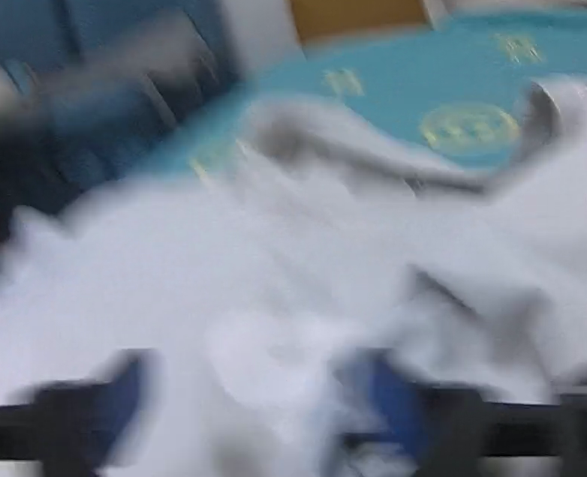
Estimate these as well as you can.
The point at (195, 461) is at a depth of one hundred ninety-five millimetres.
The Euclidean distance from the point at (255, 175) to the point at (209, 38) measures eight hundred forty-four millimetres.
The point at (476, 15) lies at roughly six hundred forty-three millimetres from the camera.
